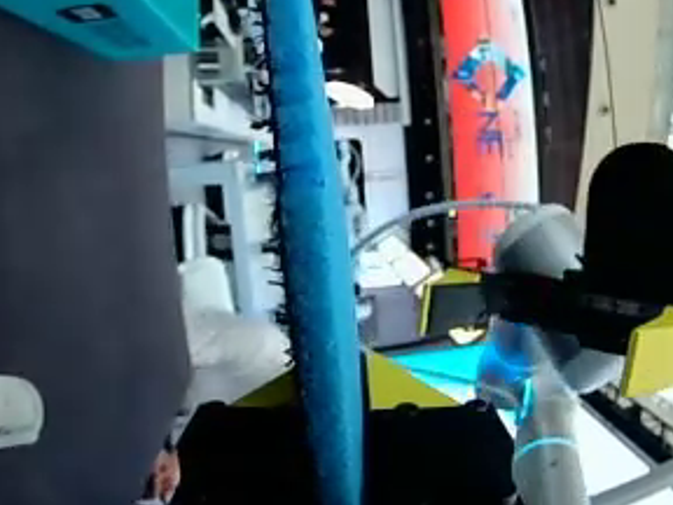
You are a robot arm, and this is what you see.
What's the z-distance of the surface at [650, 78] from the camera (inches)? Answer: 192.2 in
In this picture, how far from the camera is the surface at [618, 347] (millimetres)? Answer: 222 mm
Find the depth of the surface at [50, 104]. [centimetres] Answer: 47.2 cm
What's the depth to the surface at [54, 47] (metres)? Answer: 0.470 m
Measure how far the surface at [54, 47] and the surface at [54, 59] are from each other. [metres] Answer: 0.014 m
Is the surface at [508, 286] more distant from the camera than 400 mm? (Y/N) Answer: N
